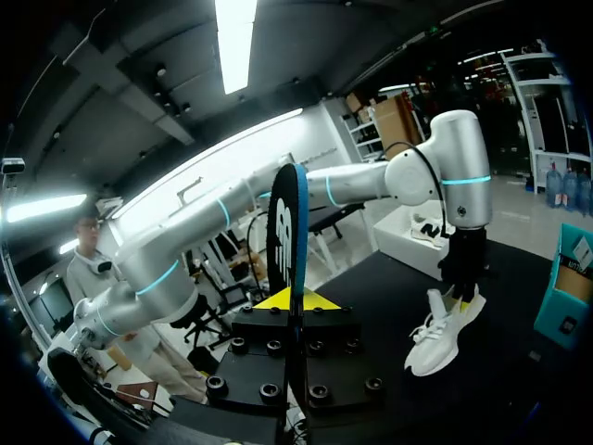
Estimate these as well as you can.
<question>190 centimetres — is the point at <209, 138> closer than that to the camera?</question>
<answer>No.</answer>
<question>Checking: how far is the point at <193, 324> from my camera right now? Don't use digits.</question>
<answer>Two hundred twelve centimetres.</answer>
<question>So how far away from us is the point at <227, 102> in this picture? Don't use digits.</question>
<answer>Three hundred seventy-seven centimetres.</answer>
